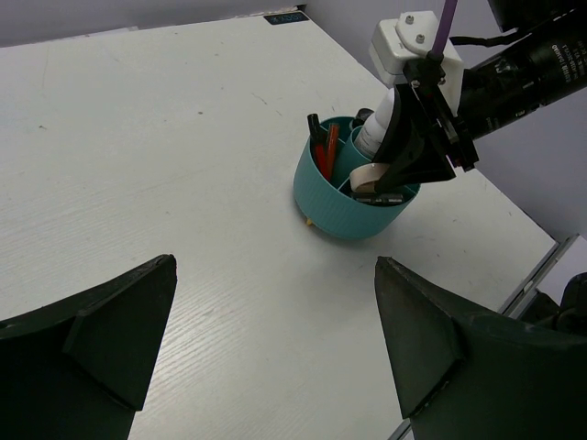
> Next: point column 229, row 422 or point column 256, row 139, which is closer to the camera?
point column 229, row 422
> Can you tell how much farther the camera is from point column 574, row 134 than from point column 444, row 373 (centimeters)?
Approximately 48.5 cm.
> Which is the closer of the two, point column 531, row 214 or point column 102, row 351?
That would be point column 102, row 351.
